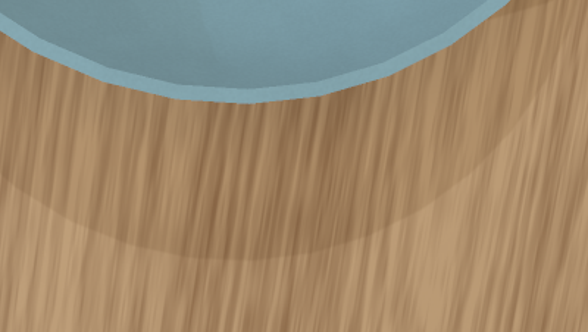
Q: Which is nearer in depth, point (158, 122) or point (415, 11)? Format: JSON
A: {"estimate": "point (415, 11)"}
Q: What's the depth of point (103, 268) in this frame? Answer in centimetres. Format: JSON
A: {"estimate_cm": 24.6}
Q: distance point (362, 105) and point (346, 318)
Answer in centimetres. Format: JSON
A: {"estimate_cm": 5.6}
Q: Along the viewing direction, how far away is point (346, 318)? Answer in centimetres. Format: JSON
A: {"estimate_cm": 25.1}
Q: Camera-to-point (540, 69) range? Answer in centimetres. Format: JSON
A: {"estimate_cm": 24.5}
